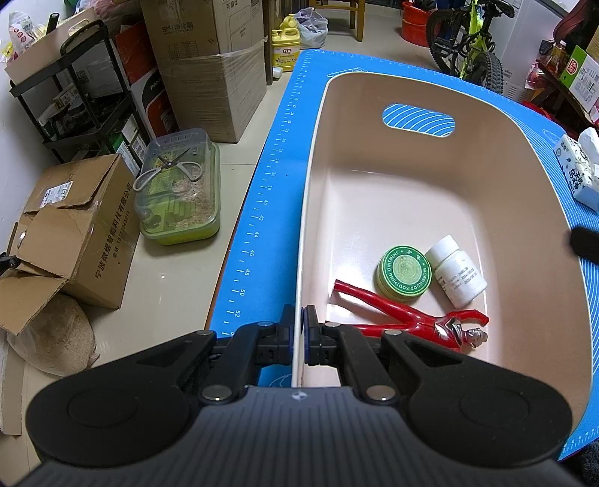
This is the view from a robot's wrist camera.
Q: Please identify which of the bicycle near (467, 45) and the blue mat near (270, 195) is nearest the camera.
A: The blue mat.
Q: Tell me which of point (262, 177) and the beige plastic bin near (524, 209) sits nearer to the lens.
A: The beige plastic bin near (524, 209).
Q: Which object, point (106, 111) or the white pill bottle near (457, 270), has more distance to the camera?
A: Point (106, 111).
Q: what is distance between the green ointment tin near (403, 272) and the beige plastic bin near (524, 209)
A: Roughly 5.4 inches.
